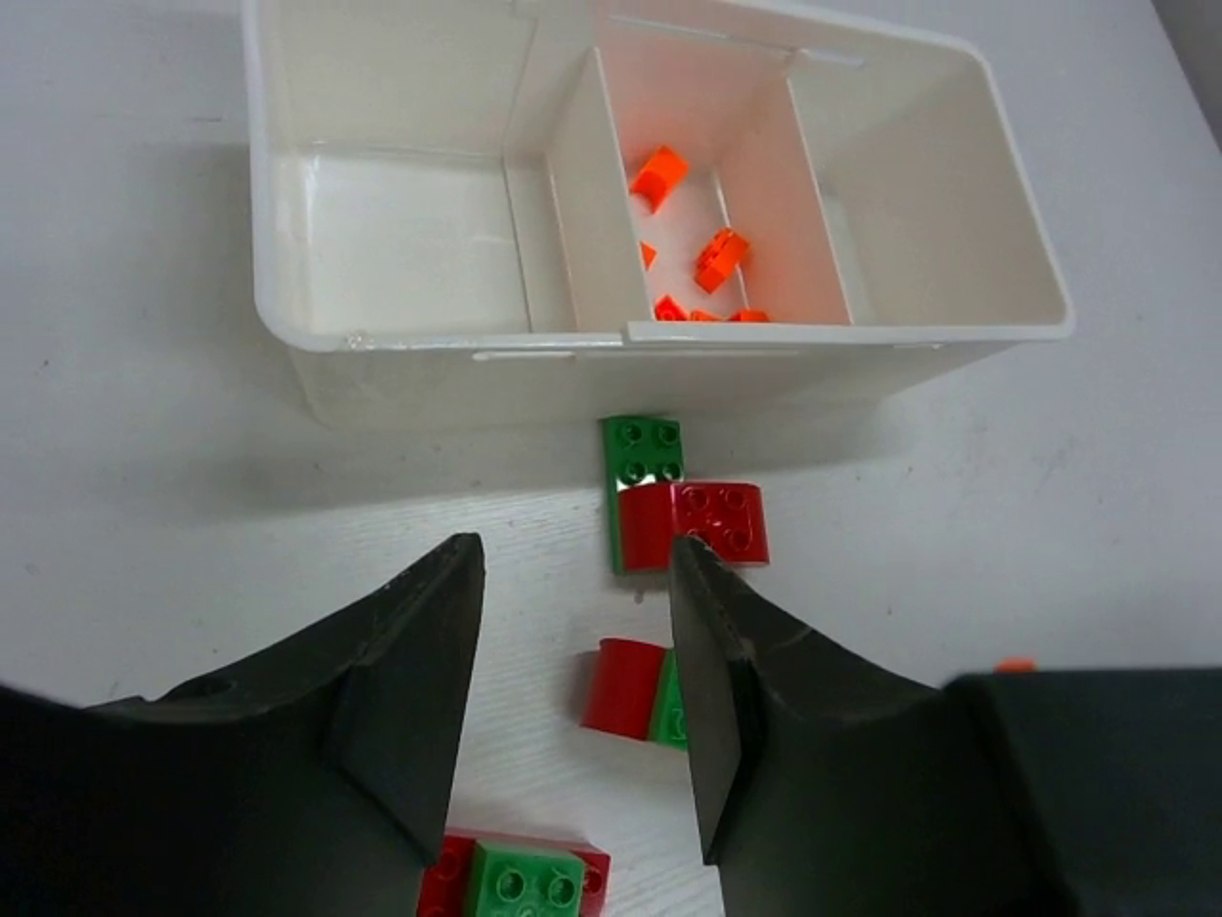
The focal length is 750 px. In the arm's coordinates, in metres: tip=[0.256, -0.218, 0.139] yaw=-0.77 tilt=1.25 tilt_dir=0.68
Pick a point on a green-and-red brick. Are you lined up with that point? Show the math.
Green-and-red brick: pixel (678, 505)
Spot straight below the gripper: (469, 632)
Offset right in the image ≈ 0.071 m
Offset up in the image ≈ 0.047 m
Image right, in the arm's axes = (cos(yaw), sin(yaw)) = (cos(-0.77), sin(-0.77)) = (0.718, -0.696)
Image up, in the arm's axes = (-sin(yaw), cos(yaw)) = (0.696, 0.718)
Move = offset right * image right + offset up * image up = 0.071 * (0.718, -0.696) + 0.047 * (0.696, 0.718) = (0.084, -0.016) m
New position = tip + move = (0.256, -0.218) + (0.084, -0.016) = (0.340, -0.234) m
Distance to move = sqrt(0.084^2 + (-0.016)^2) = 0.086 m
Lined up (within 0.02 m)? 0.086 >= 0.02, so no
